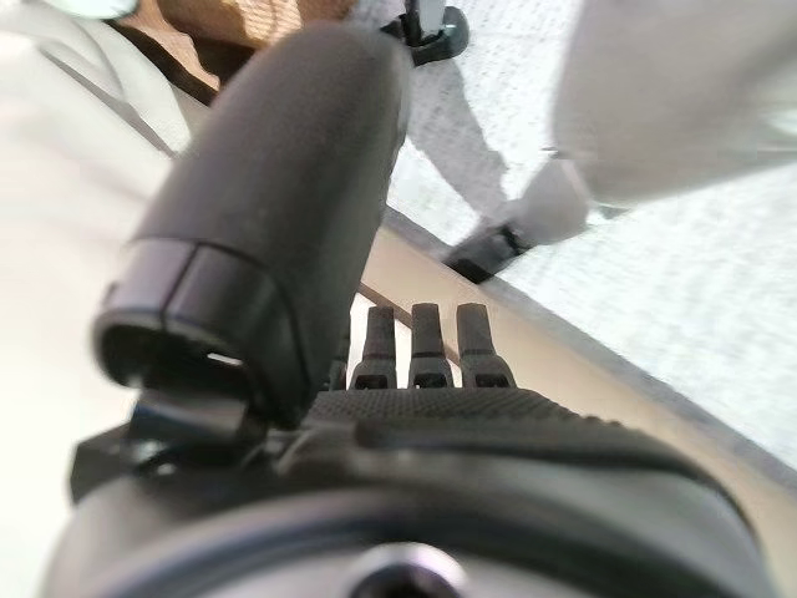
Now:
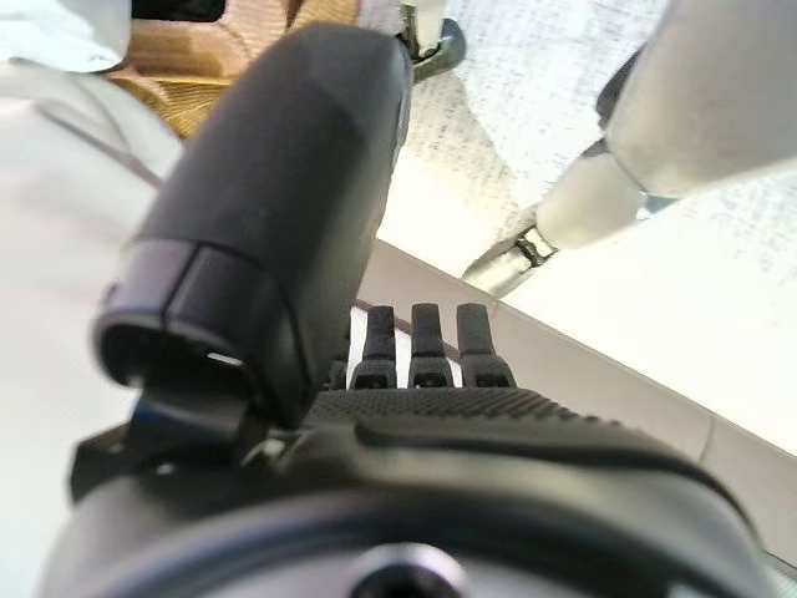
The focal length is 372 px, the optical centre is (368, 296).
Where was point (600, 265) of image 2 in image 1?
[567, 260]
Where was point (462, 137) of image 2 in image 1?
[454, 121]
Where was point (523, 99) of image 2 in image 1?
[517, 89]
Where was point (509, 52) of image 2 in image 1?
[509, 42]
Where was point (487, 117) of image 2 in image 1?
[479, 104]
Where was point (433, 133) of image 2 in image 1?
[427, 114]
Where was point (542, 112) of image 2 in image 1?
[533, 105]
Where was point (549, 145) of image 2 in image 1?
[536, 138]
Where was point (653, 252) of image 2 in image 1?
[617, 252]
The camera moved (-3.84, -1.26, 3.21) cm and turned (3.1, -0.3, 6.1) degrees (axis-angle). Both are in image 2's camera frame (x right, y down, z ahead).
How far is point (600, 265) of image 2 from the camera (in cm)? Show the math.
Same point in image 1: (567, 260)
Lens distortion: small
Without the rotation = (567, 260) rotated by (-3.1, 0.3, -6.1) degrees = (565, 259)
Parallax in x = 565 - 600 = -35 px
Pixels from centre = 565 - 368 = 197 px
Depth = (focal length · move right - pixels from centre · move ahead) / parallax = (372 · (-3.84) - 197 · 3.21) / (-35) = (-1428.48 - 632.37) / (-35) = -2060.85 / (-35) = 58.9 cm
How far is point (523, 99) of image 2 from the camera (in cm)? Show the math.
Same point in image 1: (517, 89)
Lens distortion: small
Without the rotation = (517, 89) rotated by (-3.1, 0.3, -6.1) degrees = (494, 100)
Parallax in x = 494 - 523 = -29 px
Pixels from centre = 494 - 368 = 126 px
Depth = (focal length · move right - pixels from centre · move ahead) / parallax = (372 · (-3.84) - 126 · 3.21) / (-29) = (-1428.48 - 404.46) / (-29) = -1832.94 / (-29) = 63.2 cm
